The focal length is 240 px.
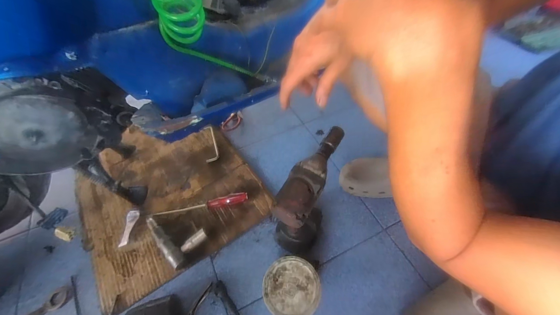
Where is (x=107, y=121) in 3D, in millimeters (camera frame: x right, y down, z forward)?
(-314, -66, 432)

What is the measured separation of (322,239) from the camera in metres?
0.563

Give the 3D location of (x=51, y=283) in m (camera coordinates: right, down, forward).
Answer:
(-0.515, 0.286, 0.535)

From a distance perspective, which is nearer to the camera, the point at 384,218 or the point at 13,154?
the point at 13,154

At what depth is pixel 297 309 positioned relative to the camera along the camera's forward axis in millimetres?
406

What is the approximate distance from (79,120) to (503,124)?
649 millimetres

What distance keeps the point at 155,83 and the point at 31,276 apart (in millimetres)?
556

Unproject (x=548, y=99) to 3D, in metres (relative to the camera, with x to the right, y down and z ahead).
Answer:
(0.324, -0.069, 0.285)

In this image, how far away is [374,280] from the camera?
0.518 m

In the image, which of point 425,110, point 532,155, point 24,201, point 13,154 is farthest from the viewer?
point 24,201

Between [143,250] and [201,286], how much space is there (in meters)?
0.175

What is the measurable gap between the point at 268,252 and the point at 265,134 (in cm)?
37.2

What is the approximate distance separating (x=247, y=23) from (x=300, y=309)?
59.6cm

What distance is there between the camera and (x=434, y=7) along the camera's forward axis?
131 mm

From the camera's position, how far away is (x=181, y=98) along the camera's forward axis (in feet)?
1.455

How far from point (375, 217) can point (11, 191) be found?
80.7 centimetres

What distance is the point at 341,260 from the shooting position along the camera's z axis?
1.779 feet

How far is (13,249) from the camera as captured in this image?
57.6cm

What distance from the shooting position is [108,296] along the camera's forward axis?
0.512 m

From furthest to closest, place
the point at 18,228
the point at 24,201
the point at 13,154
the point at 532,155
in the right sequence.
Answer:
1. the point at 18,228
2. the point at 24,201
3. the point at 13,154
4. the point at 532,155

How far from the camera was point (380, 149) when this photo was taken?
68.5 cm

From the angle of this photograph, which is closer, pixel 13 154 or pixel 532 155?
pixel 532 155

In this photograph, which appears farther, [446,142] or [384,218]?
[384,218]
